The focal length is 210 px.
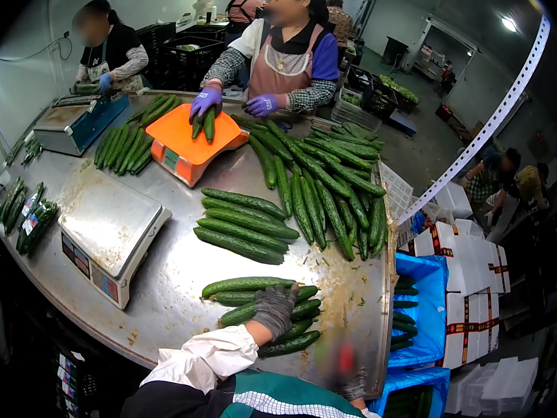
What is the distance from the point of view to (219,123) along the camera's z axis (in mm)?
656

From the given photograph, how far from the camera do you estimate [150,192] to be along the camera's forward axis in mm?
623

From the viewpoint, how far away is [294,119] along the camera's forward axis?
92.6 cm

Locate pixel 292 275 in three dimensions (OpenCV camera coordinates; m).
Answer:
(0.038, 0.181, 0.566)

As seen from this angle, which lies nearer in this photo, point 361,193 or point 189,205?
point 189,205

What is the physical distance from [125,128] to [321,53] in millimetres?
888

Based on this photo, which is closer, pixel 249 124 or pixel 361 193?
pixel 361 193

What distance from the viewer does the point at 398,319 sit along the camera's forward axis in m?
0.77

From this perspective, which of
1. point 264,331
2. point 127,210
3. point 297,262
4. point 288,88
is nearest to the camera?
point 264,331

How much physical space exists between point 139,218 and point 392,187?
1278 mm

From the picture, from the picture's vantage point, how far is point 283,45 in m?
0.67

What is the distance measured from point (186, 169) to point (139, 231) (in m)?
0.24

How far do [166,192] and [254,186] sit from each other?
29.9 cm

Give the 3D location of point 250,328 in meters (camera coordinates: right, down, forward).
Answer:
(-0.055, 0.231, 0.366)

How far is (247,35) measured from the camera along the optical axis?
0.67 m

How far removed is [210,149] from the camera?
0.60 metres

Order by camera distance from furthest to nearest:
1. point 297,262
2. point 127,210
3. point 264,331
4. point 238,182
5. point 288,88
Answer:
1. point 288,88
2. point 238,182
3. point 297,262
4. point 127,210
5. point 264,331

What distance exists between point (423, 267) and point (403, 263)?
0.439 feet

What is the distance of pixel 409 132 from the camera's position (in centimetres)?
256.8

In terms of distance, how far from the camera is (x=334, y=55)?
2.219ft

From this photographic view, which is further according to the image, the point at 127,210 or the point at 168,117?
the point at 168,117

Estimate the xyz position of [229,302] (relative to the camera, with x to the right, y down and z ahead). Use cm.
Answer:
(-12.2, 23.0, 48.1)

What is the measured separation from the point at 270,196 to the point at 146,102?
0.87 metres
